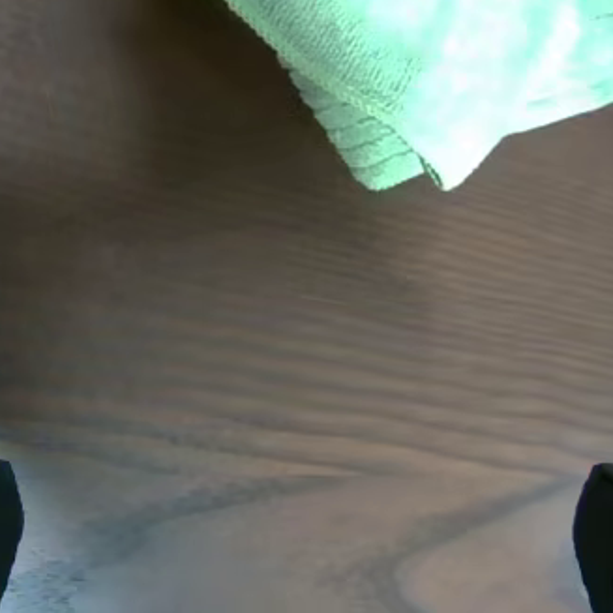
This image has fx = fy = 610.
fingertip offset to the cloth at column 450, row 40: 5 cm right; 5 cm up; 15 cm forward.
